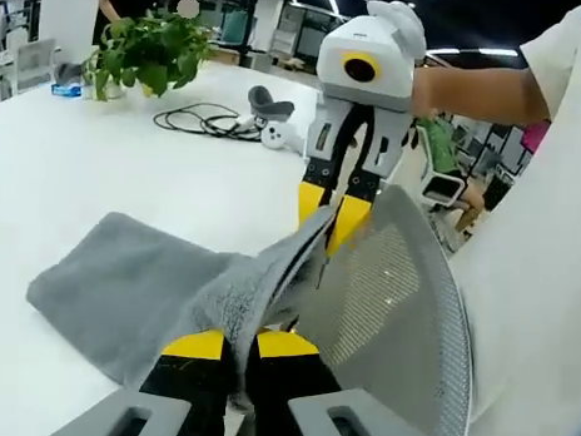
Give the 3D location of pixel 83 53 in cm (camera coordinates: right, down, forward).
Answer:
(-214.5, -179.1, 177.6)

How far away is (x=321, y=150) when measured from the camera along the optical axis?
0.690ft

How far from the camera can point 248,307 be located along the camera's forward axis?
0.342ft

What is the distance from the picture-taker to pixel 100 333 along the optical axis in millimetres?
205

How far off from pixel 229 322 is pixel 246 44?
198.7cm

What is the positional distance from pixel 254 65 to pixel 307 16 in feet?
11.969

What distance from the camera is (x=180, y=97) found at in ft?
2.635

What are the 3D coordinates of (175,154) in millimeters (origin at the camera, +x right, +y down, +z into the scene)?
(-237, -133, 508)

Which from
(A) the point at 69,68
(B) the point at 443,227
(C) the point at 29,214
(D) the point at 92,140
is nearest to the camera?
(C) the point at 29,214

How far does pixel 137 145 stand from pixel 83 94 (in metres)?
0.439

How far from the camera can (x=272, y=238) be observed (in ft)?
1.341

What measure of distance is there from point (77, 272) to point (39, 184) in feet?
0.751

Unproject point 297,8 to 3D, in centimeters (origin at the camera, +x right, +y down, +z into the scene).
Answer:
(37.1, -482.7, 477.1)

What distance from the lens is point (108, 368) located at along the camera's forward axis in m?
0.182

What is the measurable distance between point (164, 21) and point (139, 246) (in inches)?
24.25

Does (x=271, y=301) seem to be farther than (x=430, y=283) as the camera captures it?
No

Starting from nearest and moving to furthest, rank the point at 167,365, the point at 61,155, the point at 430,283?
the point at 167,365 → the point at 430,283 → the point at 61,155

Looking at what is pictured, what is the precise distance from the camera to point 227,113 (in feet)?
2.524

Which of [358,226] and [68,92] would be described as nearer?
[358,226]

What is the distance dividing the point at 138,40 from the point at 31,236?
0.557 meters

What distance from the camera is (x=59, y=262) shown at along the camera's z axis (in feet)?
0.779

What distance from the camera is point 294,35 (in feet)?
17.217

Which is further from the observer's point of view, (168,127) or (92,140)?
(168,127)
